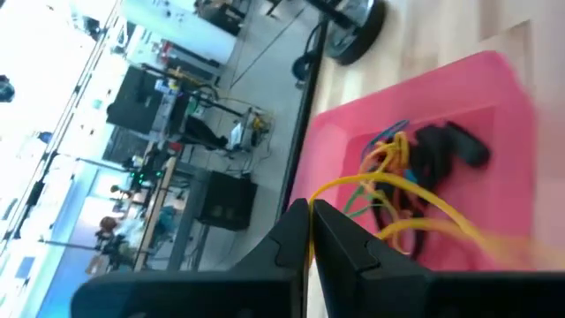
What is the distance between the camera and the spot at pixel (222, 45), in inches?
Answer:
Approximately 210.8 inches
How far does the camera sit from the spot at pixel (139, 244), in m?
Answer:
Approximately 2.835 metres
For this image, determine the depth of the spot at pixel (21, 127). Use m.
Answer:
Approximately 3.588 metres
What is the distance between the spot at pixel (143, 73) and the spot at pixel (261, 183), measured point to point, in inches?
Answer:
Approximately 67.7 inches
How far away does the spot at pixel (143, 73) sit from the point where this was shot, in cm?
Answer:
Approximately 300.9 centimetres
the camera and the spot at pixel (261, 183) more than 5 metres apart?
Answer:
No
